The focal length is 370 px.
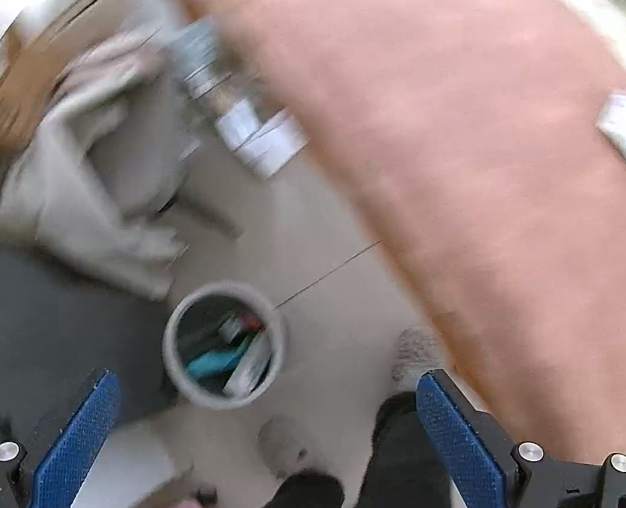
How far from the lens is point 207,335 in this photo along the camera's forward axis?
0.83 metres

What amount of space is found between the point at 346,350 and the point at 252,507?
0.53m

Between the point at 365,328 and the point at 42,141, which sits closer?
the point at 42,141

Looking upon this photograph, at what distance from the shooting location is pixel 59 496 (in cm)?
5.6

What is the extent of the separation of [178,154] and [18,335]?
0.42m

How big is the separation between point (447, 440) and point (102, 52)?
0.74 meters

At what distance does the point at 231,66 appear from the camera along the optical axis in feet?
3.32

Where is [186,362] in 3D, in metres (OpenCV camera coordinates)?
(-0.263, 0.229, 0.725)

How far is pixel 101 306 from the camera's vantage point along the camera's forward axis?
2.313 feet

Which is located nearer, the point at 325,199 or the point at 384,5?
the point at 384,5

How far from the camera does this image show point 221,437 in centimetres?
90.5

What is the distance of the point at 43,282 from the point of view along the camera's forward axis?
0.55 metres

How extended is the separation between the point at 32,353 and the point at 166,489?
0.66m

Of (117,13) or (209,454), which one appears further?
(209,454)

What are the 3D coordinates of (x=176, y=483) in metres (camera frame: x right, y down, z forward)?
(-0.381, 0.671, 0.882)

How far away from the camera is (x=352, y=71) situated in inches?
10.07

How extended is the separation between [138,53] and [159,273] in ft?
1.87

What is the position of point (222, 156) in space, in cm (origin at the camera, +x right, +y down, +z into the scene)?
(-25.9, -28.6, 103.5)

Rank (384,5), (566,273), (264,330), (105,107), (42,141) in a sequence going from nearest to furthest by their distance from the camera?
(566,273) < (384,5) < (42,141) < (105,107) < (264,330)

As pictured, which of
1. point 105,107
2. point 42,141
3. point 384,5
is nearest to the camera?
point 384,5

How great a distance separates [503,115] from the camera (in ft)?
0.78

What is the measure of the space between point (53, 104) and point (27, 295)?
0.34 meters

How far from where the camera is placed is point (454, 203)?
0.23 meters
